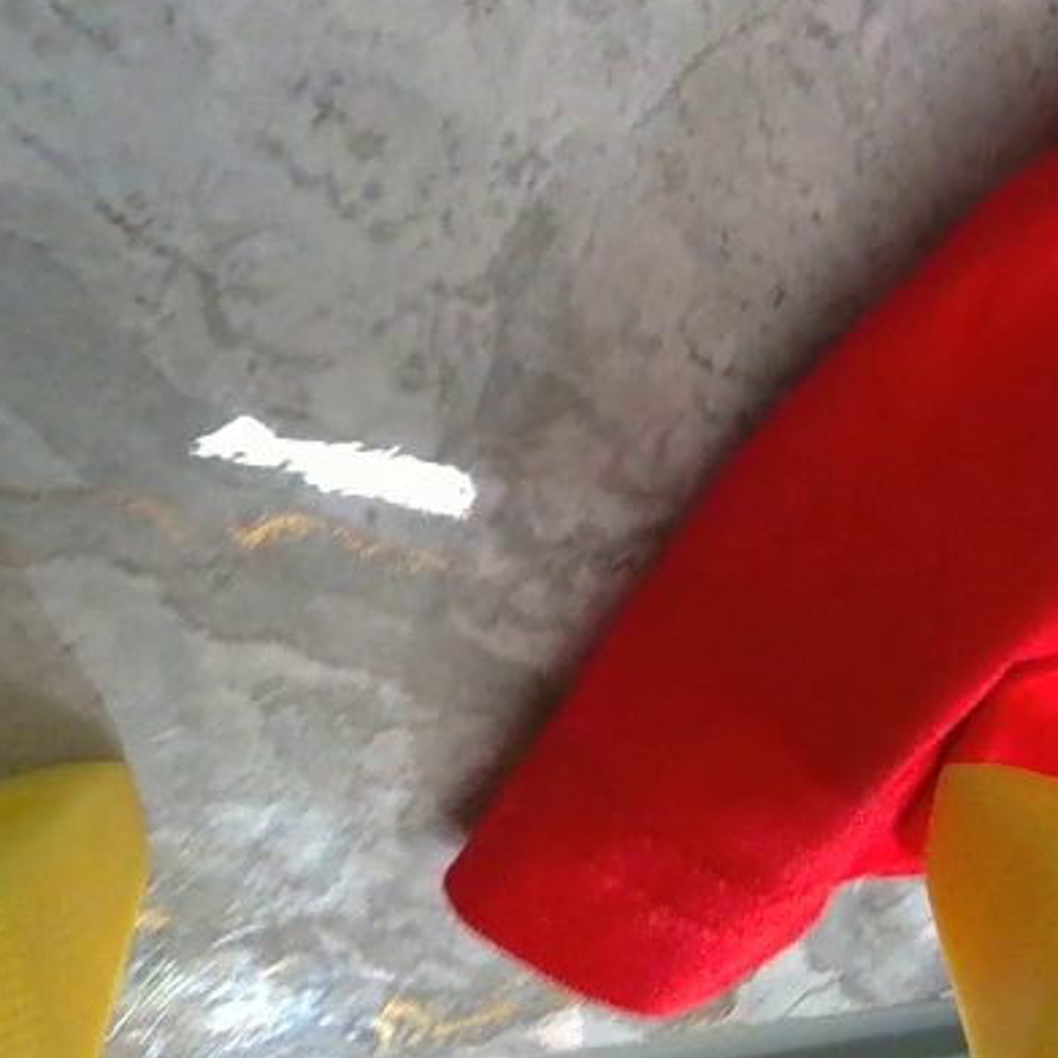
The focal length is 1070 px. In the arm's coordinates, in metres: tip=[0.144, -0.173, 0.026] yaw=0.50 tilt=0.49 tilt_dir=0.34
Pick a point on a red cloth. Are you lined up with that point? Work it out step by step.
Red cloth: at (1048, 529)
Where the gripper would land: (455, 701)
Gap right in the picture ≈ 0.051 m
Gap up in the picture ≈ 0.019 m
Picture right, in the arm's axes = (cos(yaw), sin(yaw)) = (cos(0.50), sin(0.50)) = (0.878, 0.479)
Picture up, in the arm's axes = (-sin(yaw), cos(yaw)) = (-0.479, 0.878)
Move = gap right · picture right + gap up · picture up = 0.051 · (0.878, 0.479) + 0.019 · (-0.479, 0.878) = (0.036, 0.041) m
Goal = tip + move = (0.144, -0.173) + (0.036, 0.041) = (0.180, -0.132) m
Length of the move = √(0.036² + 0.041²) = 0.055 m
Lined up (within 0.02 m)? 0.055 ≥ 0.02, so no
